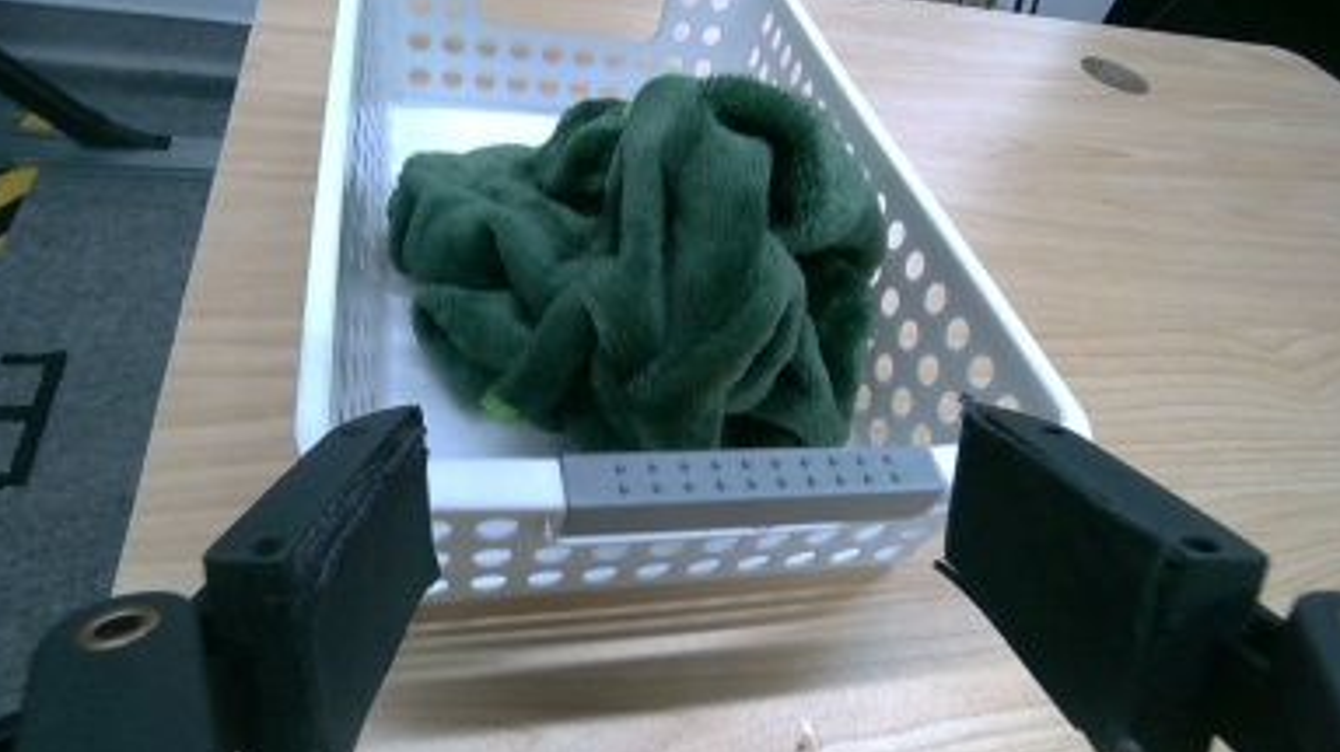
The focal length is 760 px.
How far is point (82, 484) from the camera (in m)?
0.83
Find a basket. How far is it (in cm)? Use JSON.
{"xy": [554, 522], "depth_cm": 14.2}
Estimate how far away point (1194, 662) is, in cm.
6.9
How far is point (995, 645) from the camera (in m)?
0.22
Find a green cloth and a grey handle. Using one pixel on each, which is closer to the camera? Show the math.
Green cloth: pixel (642, 260), depth ≈ 17.9 cm
Grey handle: pixel (708, 487), depth ≈ 14.5 cm
Compare the depths: 14.5 < 17.9
Answer: grey handle
